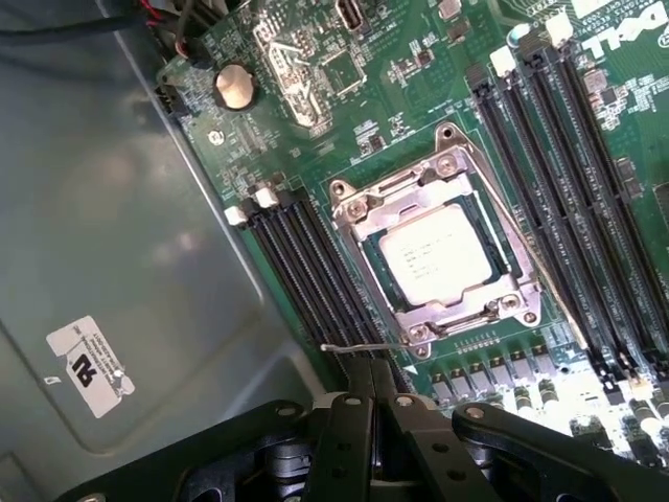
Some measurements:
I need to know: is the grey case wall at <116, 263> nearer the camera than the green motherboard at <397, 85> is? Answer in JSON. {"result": true}
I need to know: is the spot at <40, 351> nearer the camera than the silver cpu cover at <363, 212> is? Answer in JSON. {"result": true}
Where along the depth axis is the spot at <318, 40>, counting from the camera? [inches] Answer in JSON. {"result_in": 7.2}
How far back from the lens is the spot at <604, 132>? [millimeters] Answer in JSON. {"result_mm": 163}
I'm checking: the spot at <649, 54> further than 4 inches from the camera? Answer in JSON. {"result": true}
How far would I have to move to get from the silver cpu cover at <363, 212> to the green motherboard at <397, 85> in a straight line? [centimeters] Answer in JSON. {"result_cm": 5.8}
